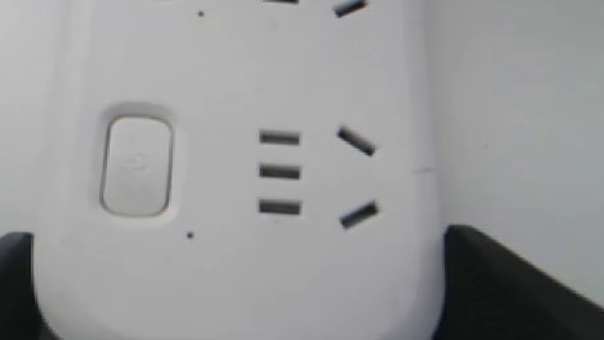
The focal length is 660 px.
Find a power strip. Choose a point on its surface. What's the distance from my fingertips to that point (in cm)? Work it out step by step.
Where the fingertips would meet: pixel (241, 303), depth ≈ 12.0 cm
Power strip: pixel (241, 218), depth ≈ 11.3 cm
Ahead = object depth - fingertip depth = 11.3 - 12.0 = -0.7 cm
Right of the fingertips ≈ 0.0 cm
Down from the fingertips ≈ -1.6 cm
Total distance = sqrt(ahead^2 + right^2 + down^2) = sqrt((-0.7)^2 + 0.0^2 + (-1.6)^2) = 1.7 cm
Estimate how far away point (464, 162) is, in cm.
15.5
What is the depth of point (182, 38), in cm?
12.3
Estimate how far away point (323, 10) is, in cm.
12.9
